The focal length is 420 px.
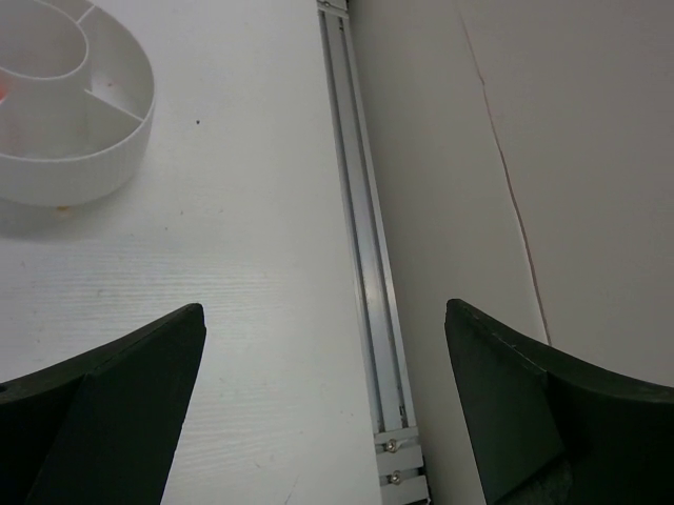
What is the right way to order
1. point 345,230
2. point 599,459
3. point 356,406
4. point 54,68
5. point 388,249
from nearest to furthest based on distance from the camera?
1. point 599,459
2. point 54,68
3. point 356,406
4. point 345,230
5. point 388,249

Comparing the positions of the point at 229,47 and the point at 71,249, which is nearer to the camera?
the point at 71,249

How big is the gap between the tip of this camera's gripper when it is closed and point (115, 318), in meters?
0.255

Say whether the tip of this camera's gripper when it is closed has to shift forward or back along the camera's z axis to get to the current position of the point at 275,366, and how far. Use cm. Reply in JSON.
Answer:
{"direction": "forward", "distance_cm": 23.1}

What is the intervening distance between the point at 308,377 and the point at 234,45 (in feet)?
1.256

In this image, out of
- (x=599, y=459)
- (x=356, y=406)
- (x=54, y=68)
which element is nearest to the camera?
(x=599, y=459)

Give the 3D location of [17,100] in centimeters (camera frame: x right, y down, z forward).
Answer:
(-20.4, -9.9, 26.1)

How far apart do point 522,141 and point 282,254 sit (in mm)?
254

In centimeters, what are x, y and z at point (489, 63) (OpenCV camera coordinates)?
(15.4, -19.7, 42.3)

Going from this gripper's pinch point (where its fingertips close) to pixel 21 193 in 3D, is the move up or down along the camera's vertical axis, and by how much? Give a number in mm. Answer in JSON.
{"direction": "up", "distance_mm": 63}

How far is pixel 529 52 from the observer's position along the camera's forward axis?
1.261ft

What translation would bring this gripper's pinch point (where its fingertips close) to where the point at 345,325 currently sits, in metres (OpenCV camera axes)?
(0.012, 0.053, 0.280)

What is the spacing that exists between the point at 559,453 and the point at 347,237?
0.402 m

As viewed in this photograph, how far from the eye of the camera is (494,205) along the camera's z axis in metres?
0.407

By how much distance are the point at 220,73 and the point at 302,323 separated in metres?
0.292

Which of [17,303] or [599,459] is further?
[17,303]

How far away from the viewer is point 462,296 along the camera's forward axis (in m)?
0.432

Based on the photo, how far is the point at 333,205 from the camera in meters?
0.474

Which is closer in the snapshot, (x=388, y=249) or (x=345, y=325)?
(x=345, y=325)

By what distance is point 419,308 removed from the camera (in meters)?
0.474

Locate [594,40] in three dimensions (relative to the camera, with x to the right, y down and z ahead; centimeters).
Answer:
(20.6, -17.4, 33.2)

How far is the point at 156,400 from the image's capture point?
109 millimetres

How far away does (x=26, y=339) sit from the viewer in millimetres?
300

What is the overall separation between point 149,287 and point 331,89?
1.161 feet

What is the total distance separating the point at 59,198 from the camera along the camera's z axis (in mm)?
306

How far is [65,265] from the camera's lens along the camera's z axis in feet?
1.074

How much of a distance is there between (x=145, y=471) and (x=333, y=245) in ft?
1.185
